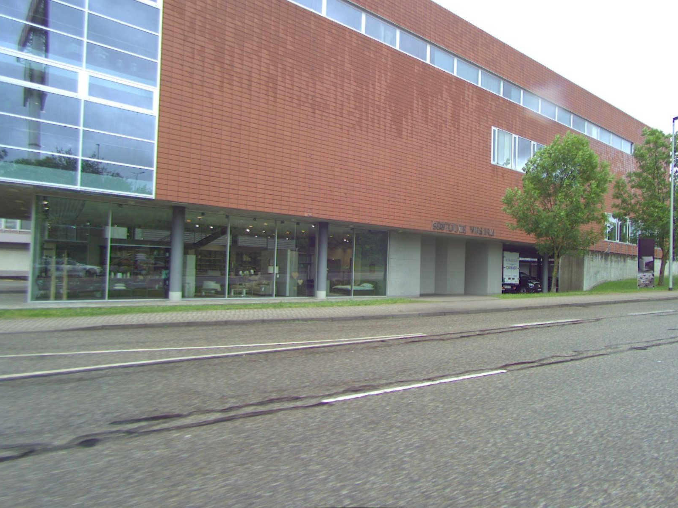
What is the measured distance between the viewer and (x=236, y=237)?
33740 millimetres

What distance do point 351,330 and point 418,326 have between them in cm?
181

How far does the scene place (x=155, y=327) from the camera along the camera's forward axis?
34.4 feet

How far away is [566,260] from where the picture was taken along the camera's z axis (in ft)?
110

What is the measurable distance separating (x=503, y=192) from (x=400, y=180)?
6.13 meters

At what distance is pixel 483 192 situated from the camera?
28.5 meters

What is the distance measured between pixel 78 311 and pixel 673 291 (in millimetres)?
27244

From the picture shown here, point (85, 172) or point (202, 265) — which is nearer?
point (85, 172)

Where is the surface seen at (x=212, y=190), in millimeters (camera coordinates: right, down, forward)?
(-5360, -2604, 18132)

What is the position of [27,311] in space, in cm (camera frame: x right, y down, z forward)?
(-902, 161, 1254)

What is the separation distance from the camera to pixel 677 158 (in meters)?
26.5

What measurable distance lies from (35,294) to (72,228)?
1436 inches

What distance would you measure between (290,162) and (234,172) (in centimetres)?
290

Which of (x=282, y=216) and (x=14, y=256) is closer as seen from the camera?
(x=282, y=216)

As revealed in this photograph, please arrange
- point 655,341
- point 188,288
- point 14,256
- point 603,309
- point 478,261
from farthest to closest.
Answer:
point 14,256 > point 478,261 > point 188,288 > point 603,309 > point 655,341

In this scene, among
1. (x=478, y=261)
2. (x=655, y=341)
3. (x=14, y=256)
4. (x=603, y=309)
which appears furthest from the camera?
(x=14, y=256)

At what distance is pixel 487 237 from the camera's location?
1229 inches

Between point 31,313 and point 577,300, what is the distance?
19603 millimetres

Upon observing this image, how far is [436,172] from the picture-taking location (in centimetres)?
2578

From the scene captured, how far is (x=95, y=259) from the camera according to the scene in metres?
28.2

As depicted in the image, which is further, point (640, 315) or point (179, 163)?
point (179, 163)

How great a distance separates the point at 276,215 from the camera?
71.6 ft

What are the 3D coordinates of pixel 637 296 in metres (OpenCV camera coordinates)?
(14.60, 2.01, 19.69)
